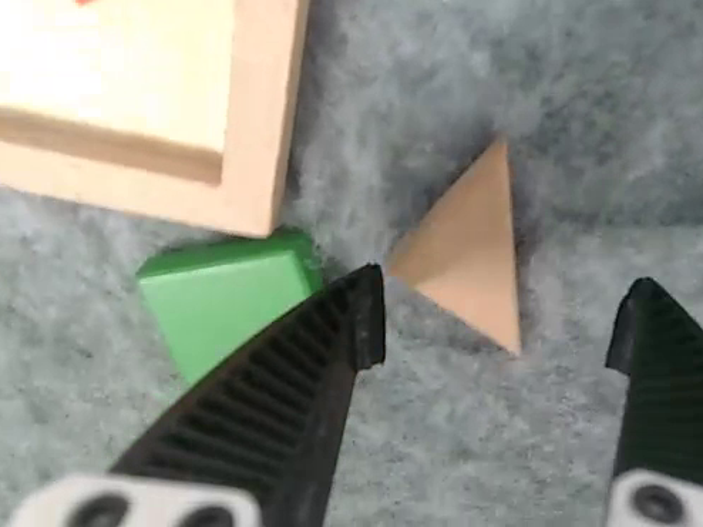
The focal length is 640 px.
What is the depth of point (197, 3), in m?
0.11
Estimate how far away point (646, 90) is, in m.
0.12
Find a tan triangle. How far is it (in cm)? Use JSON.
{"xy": [456, 257], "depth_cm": 11.8}
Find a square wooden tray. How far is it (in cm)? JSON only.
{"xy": [143, 100], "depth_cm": 11.7}
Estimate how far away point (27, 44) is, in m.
0.11
